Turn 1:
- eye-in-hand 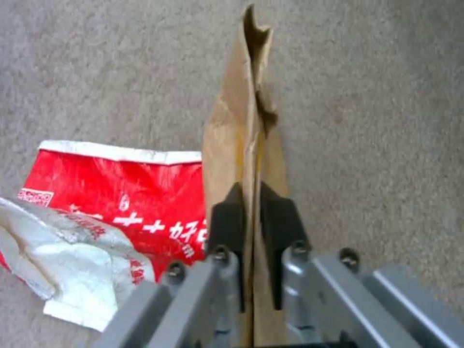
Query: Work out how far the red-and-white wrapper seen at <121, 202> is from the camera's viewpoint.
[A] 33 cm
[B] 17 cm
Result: B
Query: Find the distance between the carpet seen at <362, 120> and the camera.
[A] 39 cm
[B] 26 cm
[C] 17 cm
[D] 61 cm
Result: C
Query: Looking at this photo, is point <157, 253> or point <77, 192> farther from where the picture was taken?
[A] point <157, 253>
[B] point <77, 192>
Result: B
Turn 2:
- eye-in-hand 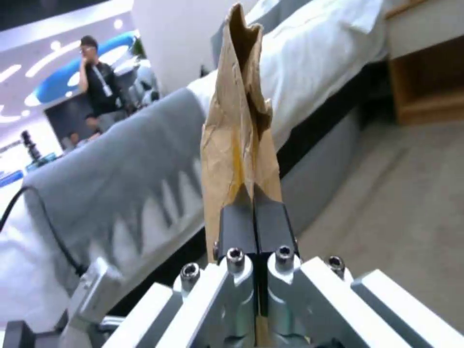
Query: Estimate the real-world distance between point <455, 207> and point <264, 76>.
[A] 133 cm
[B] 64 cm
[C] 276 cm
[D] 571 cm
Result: B
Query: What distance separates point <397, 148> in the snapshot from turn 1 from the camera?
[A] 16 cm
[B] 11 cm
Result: A
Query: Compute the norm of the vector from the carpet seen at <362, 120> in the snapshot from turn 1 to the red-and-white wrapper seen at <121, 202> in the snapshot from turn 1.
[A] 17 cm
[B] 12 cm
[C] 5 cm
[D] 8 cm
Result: A
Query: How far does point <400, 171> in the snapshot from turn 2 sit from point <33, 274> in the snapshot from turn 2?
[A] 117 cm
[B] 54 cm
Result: A
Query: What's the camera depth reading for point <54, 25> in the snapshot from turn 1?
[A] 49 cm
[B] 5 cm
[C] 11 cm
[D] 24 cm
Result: D
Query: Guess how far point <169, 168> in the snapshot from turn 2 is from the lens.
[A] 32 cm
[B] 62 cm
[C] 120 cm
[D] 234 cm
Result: B
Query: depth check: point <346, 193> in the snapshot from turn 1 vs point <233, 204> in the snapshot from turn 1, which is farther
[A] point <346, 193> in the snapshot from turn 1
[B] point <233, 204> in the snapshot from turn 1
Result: A
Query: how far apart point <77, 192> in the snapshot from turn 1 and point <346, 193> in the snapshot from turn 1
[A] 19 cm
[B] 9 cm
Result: A
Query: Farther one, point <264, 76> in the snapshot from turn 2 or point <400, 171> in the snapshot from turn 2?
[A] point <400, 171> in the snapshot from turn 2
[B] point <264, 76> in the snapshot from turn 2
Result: A
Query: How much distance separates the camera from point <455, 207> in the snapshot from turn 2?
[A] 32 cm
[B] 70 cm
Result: B
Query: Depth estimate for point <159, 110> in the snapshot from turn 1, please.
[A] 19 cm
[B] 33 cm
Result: A
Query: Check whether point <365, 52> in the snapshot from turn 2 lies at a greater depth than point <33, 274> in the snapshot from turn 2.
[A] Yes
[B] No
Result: A
